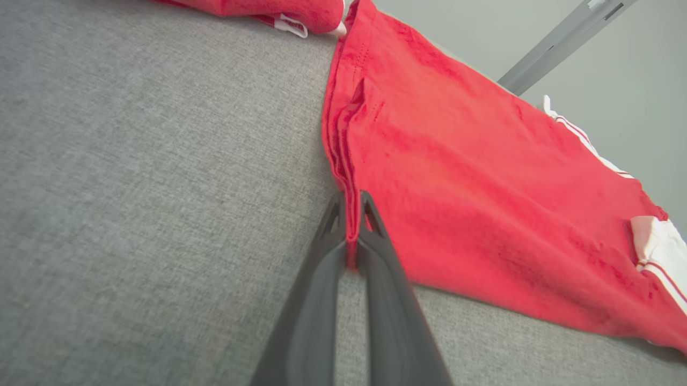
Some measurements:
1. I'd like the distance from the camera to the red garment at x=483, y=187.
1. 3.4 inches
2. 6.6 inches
2. 6.6 inches
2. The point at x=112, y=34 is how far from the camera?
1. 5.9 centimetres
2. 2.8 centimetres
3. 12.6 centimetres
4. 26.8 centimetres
3. 12.6 centimetres
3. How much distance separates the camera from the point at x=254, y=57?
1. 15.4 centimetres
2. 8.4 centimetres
1. 15.4 centimetres
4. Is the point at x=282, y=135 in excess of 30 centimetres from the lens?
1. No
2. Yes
1. No
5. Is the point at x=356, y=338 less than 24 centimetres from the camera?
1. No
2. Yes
2. Yes
